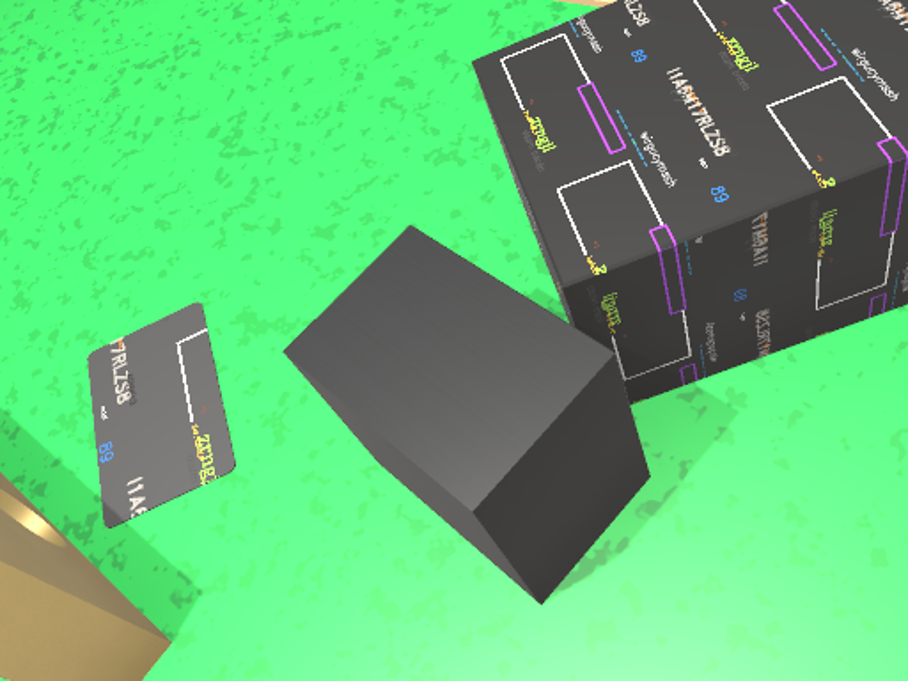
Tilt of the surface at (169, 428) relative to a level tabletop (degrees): 0
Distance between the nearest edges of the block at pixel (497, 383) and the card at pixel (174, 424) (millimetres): 56
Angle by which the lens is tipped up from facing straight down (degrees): 37
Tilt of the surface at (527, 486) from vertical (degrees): 0
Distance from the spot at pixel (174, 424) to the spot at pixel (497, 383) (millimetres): 171
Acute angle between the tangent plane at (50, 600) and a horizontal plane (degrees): 90
